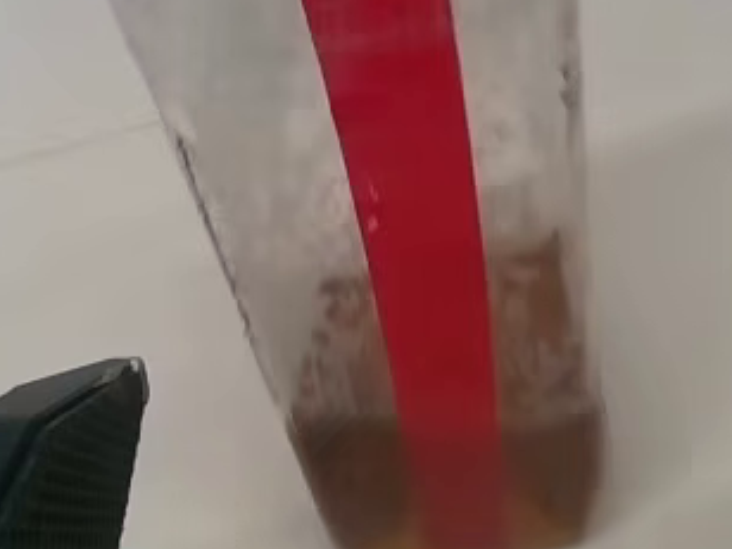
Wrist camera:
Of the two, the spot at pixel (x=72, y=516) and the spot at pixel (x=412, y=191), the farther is the spot at pixel (x=412, y=191).
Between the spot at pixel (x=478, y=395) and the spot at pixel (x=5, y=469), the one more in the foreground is the spot at pixel (x=5, y=469).
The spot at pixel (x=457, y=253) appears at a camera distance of 0.108 metres.
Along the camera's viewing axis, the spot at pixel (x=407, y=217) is 0.105 metres out.
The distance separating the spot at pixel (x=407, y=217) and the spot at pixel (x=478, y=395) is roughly 0.030 metres.
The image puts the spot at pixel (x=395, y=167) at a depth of 0.101 metres.
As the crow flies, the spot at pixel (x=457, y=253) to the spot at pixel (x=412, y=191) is 0.010 metres.
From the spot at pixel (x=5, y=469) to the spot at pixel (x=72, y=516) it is 0.010 metres.
